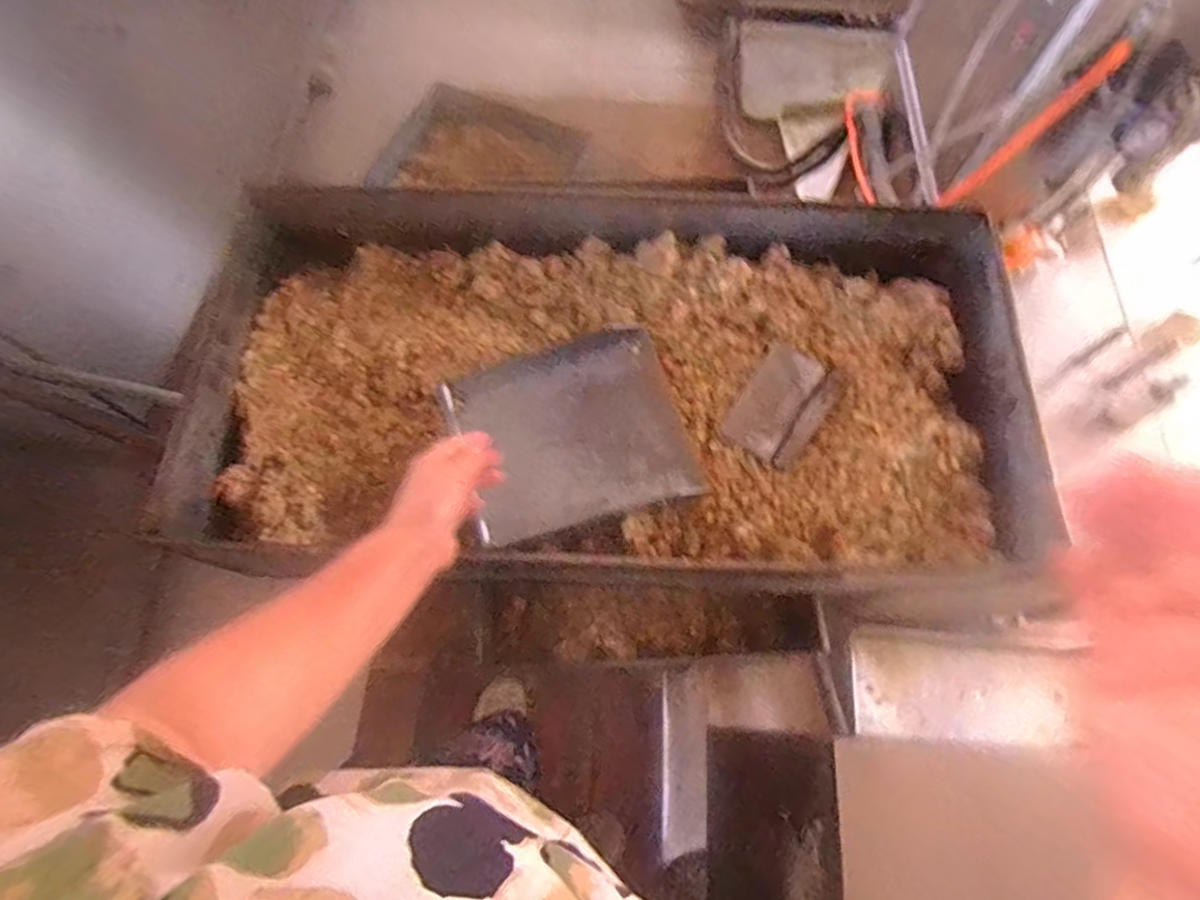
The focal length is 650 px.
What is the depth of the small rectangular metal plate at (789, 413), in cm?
79.7
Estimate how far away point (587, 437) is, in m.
0.759
